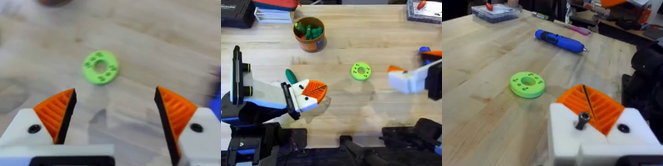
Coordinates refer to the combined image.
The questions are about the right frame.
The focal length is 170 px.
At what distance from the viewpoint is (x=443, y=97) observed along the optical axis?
339 mm

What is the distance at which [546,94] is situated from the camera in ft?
1.398

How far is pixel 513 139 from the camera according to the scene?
11.92 inches

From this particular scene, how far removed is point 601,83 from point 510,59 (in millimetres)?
292

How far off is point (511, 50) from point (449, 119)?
324 mm

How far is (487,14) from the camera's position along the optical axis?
706 millimetres

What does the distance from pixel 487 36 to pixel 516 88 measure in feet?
1.075

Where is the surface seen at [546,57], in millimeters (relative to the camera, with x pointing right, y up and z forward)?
(-21, 87, 584)

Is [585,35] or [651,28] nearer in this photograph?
[585,35]

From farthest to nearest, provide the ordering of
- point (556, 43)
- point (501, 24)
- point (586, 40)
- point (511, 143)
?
point (586, 40) → point (501, 24) → point (556, 43) → point (511, 143)

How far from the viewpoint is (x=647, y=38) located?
5.178 ft

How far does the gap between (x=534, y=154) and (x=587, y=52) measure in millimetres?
512

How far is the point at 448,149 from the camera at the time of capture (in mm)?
260

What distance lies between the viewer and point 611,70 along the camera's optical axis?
62.2 centimetres

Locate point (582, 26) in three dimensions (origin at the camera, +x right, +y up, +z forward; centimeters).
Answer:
(25.0, 45.9, 140.1)

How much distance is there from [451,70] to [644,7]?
1.840m

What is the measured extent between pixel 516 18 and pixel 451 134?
69.3cm

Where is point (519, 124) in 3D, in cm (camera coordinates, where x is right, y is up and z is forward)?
(-6.7, -8.3, 33.1)

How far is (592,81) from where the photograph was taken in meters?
0.530

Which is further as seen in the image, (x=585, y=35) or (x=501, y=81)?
(x=585, y=35)

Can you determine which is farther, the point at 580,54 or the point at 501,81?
the point at 580,54

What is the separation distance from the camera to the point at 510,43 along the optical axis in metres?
0.610

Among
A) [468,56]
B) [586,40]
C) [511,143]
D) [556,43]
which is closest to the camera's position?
[511,143]
